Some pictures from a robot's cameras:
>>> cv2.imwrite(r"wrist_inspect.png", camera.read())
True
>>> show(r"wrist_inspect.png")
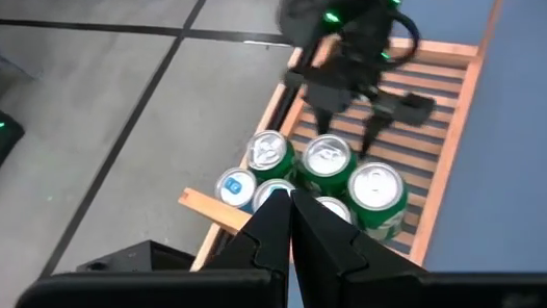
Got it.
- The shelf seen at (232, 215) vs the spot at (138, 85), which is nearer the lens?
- the shelf seen at (232, 215)
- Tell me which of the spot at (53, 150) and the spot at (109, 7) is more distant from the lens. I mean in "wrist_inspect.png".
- the spot at (109, 7)
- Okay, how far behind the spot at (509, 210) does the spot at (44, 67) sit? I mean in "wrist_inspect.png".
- 206 centimetres
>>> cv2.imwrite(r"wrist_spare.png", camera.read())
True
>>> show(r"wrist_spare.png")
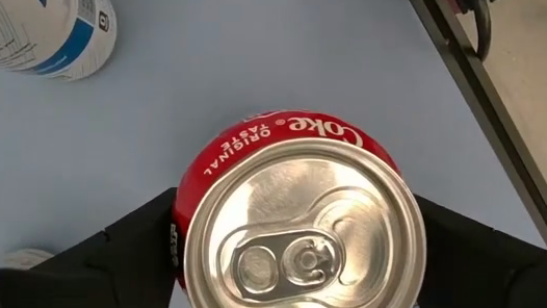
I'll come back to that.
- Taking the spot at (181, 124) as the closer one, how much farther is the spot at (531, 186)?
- 3 centimetres
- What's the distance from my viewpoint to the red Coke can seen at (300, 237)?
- 7 centimetres
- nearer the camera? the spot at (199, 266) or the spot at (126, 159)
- the spot at (199, 266)
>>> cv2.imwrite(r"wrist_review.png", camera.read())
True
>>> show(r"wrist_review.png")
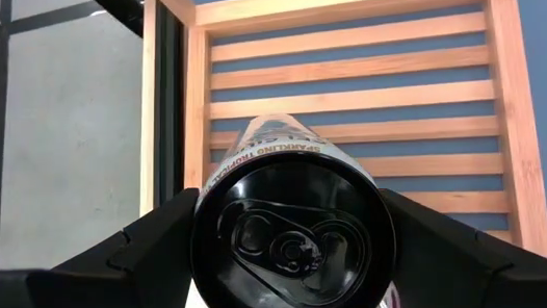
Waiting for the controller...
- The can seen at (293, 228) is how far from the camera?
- 9 centimetres
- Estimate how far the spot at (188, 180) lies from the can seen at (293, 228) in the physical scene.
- 20 centimetres
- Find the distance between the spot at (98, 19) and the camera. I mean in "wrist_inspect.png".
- 257 centimetres
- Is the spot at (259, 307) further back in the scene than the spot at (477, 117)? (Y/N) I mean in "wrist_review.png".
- N
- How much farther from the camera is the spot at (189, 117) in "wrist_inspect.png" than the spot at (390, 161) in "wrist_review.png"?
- 152 centimetres
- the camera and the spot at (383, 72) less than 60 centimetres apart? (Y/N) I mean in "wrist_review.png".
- Y
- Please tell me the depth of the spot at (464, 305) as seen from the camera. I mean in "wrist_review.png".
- 7 centimetres
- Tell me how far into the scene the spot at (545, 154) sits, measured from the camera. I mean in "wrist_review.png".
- 24 centimetres
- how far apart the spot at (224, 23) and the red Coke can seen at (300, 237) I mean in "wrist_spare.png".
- 14 centimetres
